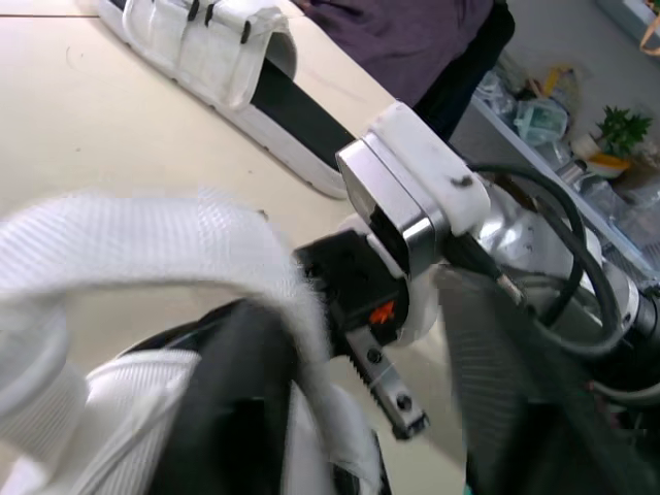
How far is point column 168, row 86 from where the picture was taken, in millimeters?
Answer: 293 mm
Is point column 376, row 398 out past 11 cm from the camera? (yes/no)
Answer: yes
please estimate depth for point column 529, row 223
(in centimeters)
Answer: 20.9 cm
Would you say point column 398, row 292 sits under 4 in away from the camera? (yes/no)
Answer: no
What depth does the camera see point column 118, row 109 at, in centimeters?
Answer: 25.1 cm
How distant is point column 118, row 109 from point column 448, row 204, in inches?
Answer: 8.9 in
